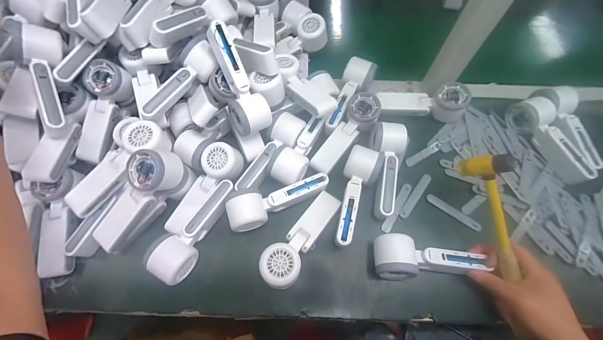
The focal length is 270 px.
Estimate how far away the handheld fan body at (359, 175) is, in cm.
43.2
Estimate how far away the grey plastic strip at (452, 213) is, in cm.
45.0
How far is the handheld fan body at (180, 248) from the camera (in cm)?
40.9
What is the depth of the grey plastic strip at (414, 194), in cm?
46.0
